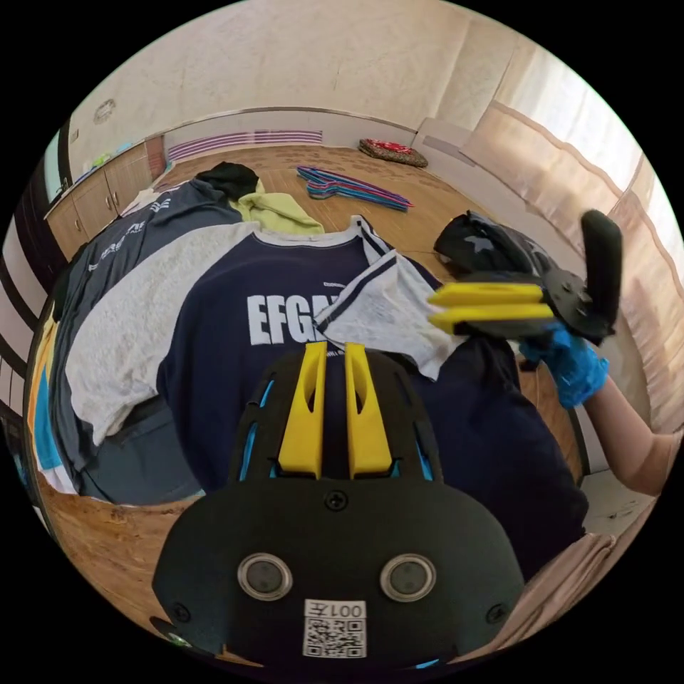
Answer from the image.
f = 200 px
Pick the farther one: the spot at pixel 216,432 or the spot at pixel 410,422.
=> the spot at pixel 216,432
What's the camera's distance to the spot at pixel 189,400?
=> 6.6 inches
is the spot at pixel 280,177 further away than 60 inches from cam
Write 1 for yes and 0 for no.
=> 0
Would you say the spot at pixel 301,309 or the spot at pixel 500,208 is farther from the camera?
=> the spot at pixel 500,208
